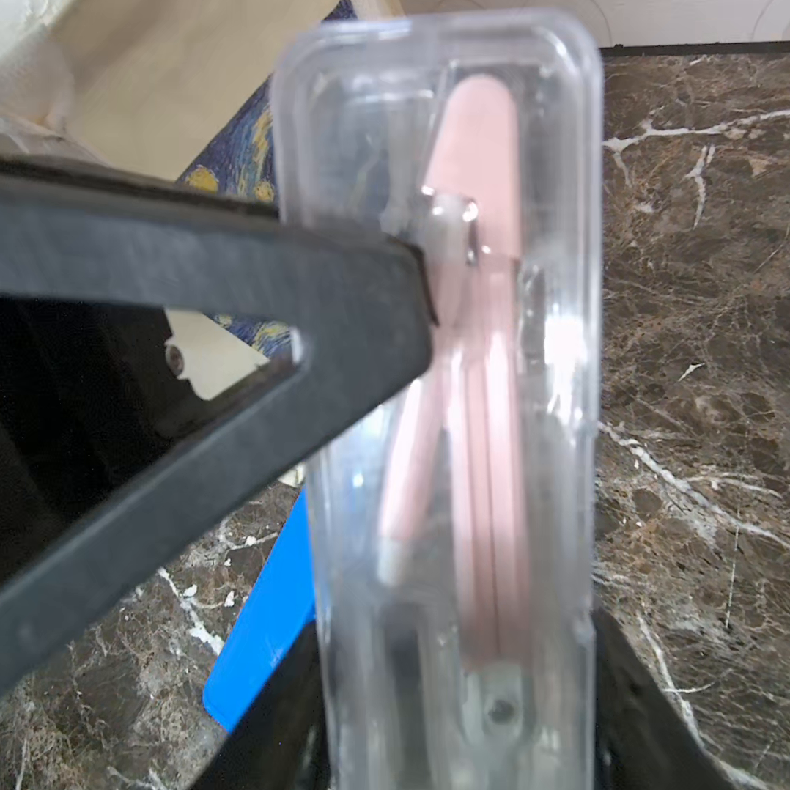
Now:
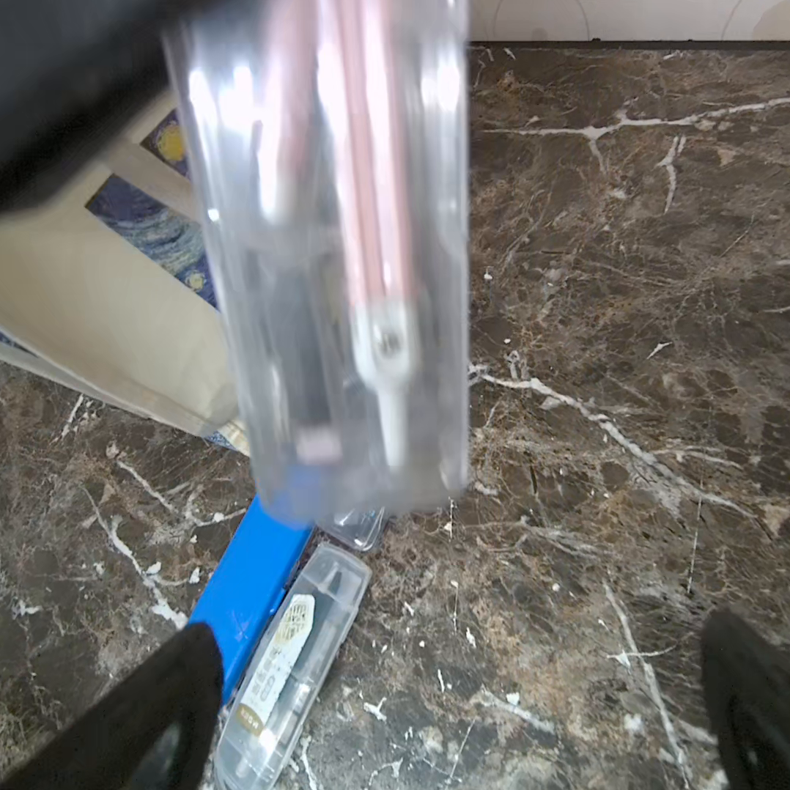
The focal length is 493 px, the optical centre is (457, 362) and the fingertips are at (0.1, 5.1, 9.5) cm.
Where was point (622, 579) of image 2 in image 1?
[657, 611]
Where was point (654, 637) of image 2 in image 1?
[692, 673]
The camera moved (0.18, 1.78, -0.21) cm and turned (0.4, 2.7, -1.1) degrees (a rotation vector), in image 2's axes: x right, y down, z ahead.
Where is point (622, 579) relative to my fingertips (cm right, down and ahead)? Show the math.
In image 1: (657, 611)
Lens distortion: small
Corrected for the turn = (657, 611) rotated by (-0.4, -2.7, 1.1) degrees = (626, 614)
Disparity in y = 614 - 579 = 35 px
Pixels from centre = 614 - 362 = 252 px
Depth = (focal length * move down - pixels from centre * move ahead) / disparity = (493 * 1.78 - 252 * (-0.21)) / 35 = (877.54 - (-52.92)) / 35 = 930.46 / 35 = 26.6 cm
Right of the camera: about 8.9 cm
Down from the camera: about 10.9 cm
Offset = (right, down, depth) - fingertips = (8.9, 10.9, 26.6) - (0.1, 5.1, 9.5) = (8.8, 5.8, 17.1) cm
Between the fingers? no
